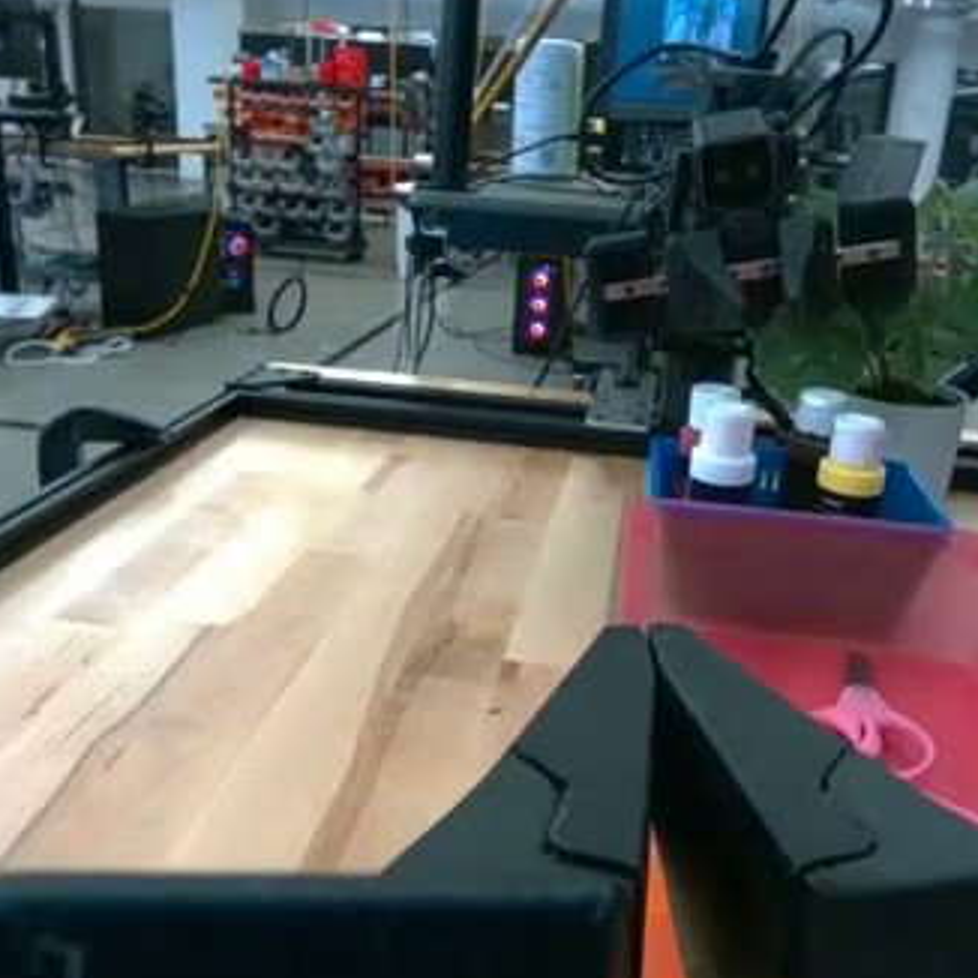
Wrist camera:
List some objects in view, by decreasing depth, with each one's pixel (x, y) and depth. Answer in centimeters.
1. storage bin rack: [295, 178]; 506.2 cm
2. black computer tower: [148, 250]; 449.9 cm
3. paper towel roll: [547, 103]; 141.0 cm
4. small bottle: [817, 412]; 58.3 cm
5. small bottle: [853, 481]; 51.0 cm

